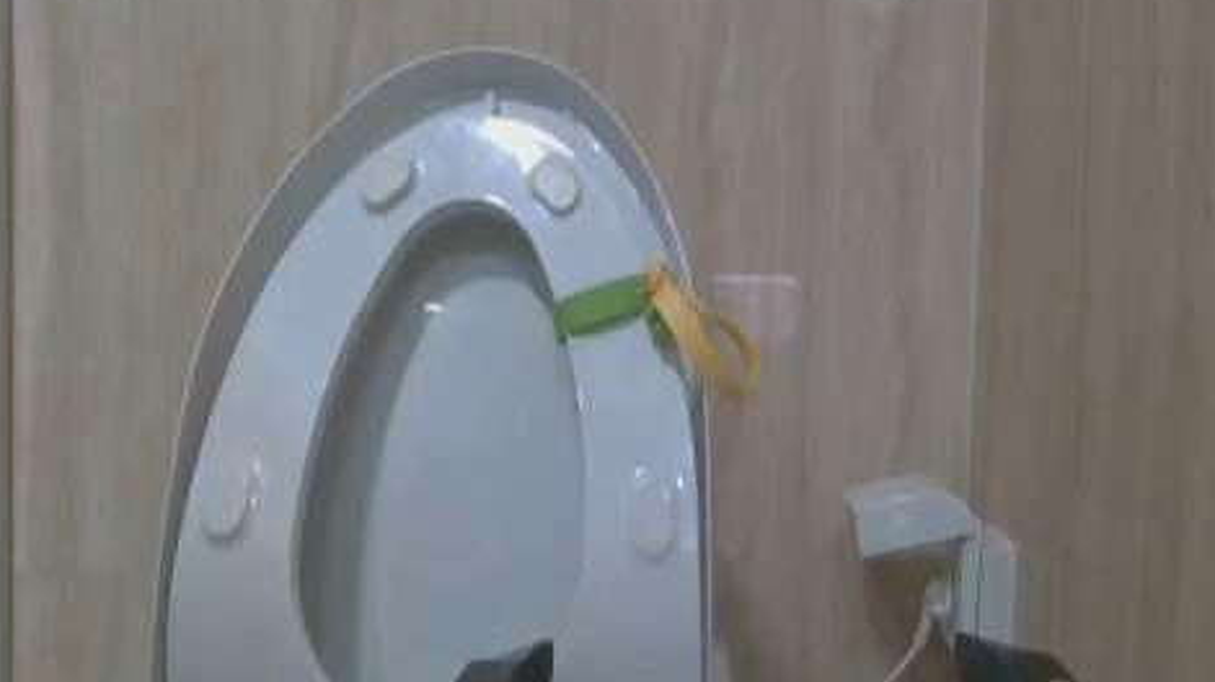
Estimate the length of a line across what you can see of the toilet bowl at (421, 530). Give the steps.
True size ≈ 37.7 cm
Endpoints: (164, 530), (704, 530)
Apparent size = 704 − 164 = 540 px
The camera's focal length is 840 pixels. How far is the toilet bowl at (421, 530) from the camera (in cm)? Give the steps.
Distance = focal length × true size / apparent size = 840 × 37.7 / 540 = 58.6 cm
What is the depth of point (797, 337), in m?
0.902
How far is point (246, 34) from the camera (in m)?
0.894
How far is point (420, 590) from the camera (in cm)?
63.5
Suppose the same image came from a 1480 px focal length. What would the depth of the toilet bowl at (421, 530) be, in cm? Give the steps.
Distance = focal length × true size / apparent size = 1480 × 37.7 / 540 = 103.3 cm
